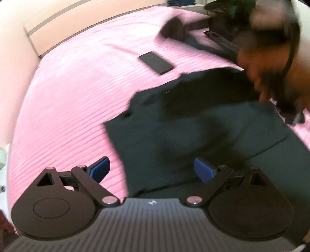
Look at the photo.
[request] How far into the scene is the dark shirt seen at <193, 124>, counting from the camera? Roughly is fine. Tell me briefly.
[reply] Close to 14 inches.
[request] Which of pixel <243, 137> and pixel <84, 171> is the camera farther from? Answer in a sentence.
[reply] That's pixel <243, 137>.
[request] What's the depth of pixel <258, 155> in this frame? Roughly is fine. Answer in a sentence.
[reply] Its depth is about 11 inches.
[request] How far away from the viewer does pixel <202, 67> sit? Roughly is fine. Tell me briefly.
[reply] Roughly 18 inches from the viewpoint.
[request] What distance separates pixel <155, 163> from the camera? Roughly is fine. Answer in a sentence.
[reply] Pixel <155, 163> sits about 12 inches away.
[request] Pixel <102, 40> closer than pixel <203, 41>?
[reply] no
